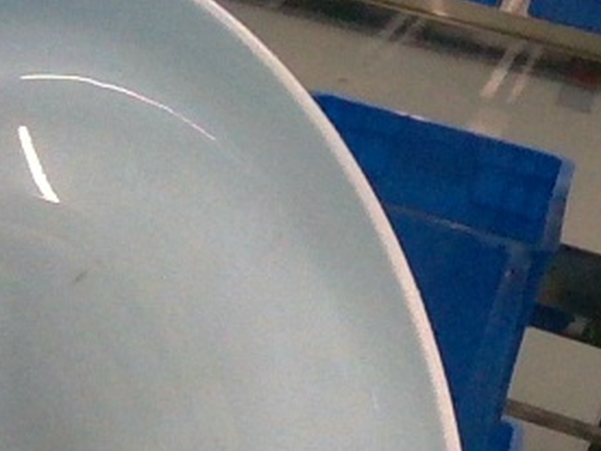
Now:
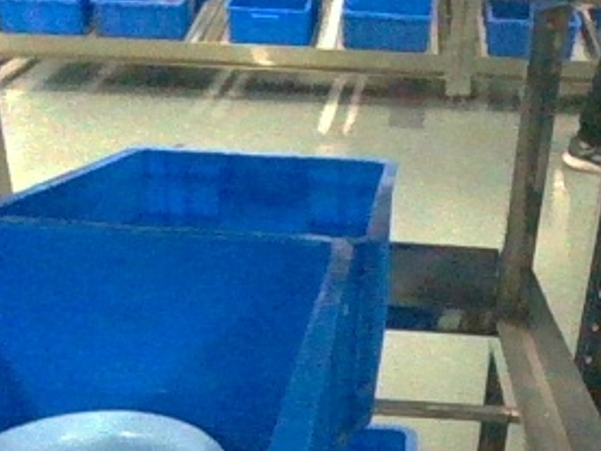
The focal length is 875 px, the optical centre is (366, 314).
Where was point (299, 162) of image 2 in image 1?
[473, 138]
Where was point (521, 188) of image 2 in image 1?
out of view
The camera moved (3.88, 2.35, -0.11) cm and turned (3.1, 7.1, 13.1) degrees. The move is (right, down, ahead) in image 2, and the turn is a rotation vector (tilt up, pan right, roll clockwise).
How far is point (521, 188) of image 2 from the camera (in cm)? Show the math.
Match in image 1: out of view, so can't triangulate
Depth ≈ 101.4 cm
